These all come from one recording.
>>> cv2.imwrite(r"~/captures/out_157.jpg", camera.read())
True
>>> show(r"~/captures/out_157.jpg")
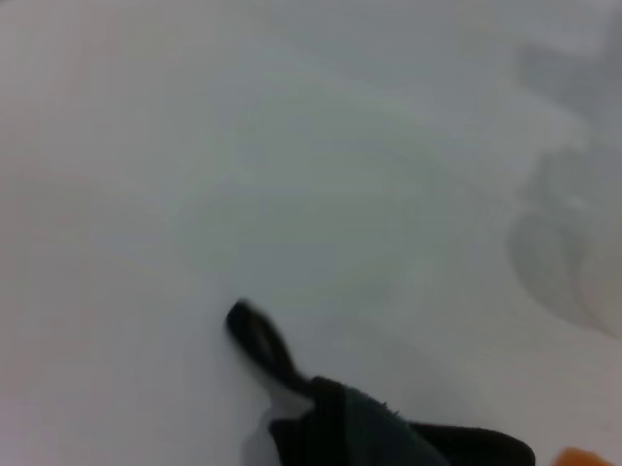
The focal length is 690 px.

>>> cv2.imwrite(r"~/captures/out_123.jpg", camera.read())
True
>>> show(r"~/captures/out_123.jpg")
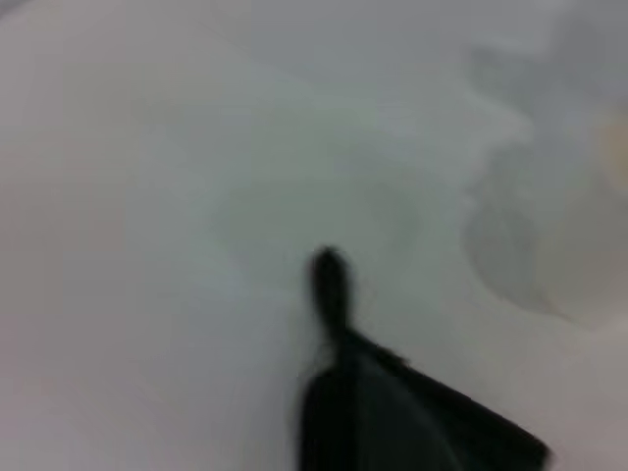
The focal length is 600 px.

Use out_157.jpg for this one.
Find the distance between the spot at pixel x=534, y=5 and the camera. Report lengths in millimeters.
461 mm
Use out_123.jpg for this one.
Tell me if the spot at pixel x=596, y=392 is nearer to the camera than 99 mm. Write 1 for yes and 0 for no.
0
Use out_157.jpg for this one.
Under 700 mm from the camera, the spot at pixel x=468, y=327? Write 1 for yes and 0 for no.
1
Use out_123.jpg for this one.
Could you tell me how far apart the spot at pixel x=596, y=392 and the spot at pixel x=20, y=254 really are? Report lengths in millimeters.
241 mm
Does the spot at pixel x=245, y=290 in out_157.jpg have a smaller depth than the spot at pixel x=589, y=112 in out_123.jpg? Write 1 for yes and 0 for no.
1
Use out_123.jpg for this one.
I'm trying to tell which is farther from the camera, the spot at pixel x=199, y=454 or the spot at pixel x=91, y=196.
The spot at pixel x=91, y=196
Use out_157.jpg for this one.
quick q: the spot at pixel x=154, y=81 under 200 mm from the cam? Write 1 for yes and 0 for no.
0
